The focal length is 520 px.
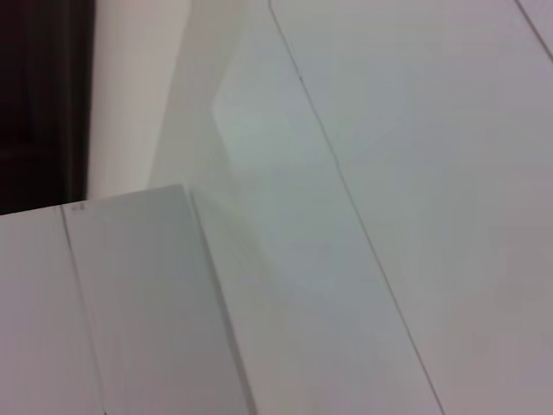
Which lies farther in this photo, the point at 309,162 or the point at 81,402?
the point at 81,402

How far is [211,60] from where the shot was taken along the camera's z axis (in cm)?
123.9

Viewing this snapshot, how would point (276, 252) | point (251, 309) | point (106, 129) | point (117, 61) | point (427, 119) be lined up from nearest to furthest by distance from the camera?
1. point (427, 119)
2. point (276, 252)
3. point (251, 309)
4. point (117, 61)
5. point (106, 129)

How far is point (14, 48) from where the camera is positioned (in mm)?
3300

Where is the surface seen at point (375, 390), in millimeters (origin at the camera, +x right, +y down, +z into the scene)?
(143, 280, 813)

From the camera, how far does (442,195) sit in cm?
63.5

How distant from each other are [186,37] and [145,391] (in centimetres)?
92.3

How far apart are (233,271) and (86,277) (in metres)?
0.449

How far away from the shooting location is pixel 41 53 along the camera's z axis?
3.350m

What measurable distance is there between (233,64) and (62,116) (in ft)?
7.911

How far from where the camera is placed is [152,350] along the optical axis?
55.53 inches

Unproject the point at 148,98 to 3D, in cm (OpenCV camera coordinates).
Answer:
(-46.1, -37.9, 180.6)

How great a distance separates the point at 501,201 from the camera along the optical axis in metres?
0.564

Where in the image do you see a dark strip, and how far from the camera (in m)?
[39,96], 3.580 m

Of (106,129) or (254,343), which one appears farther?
(106,129)

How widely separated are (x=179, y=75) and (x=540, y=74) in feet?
3.708

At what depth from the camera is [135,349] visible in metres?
1.406

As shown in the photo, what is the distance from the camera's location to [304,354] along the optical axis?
101.3cm
